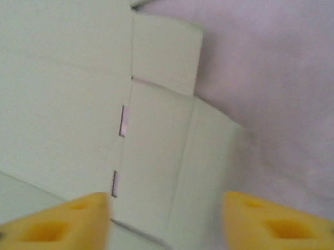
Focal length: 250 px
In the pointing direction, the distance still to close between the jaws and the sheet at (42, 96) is one hundred two millimetres.
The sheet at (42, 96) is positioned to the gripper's left.
